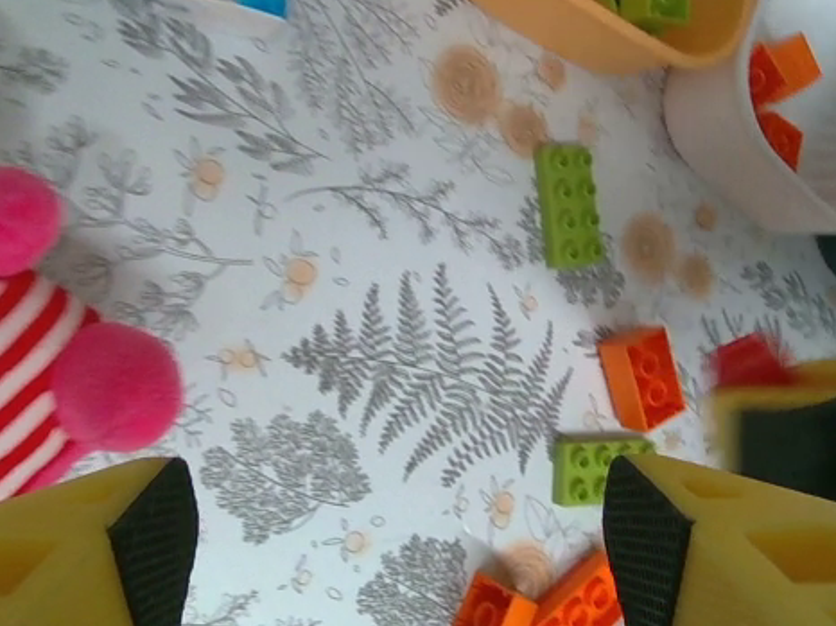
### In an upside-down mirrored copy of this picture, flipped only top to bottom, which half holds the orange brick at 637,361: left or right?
right

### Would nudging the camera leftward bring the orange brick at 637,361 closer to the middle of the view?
no

